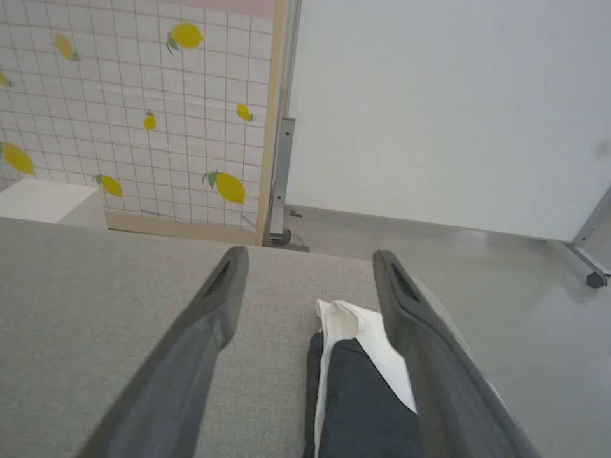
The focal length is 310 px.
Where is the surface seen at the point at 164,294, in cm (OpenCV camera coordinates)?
(-14.0, 6.5, 30.6)

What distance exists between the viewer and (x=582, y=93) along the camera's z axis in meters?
0.842

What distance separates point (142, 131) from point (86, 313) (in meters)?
0.594

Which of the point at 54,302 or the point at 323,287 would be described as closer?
the point at 54,302

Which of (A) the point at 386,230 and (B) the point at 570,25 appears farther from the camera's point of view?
(A) the point at 386,230

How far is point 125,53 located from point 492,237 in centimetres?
130.1

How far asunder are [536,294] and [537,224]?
247 mm

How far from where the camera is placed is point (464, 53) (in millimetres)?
795

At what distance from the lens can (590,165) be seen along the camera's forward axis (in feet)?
3.135

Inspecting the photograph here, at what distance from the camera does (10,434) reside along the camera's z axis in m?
0.187

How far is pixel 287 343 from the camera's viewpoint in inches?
11.48

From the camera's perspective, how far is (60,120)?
2.374 ft

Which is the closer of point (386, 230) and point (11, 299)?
point (11, 299)

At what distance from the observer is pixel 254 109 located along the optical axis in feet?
2.313

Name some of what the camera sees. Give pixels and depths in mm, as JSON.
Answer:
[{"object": "plain white panel", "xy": [463, 115], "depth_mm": 880}, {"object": "grey floor", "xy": [591, 356], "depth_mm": 803}]

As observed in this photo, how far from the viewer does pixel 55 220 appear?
688 millimetres

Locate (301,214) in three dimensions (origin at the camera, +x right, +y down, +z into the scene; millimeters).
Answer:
(-15, -53, 1123)

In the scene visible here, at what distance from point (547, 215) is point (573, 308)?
1.002ft
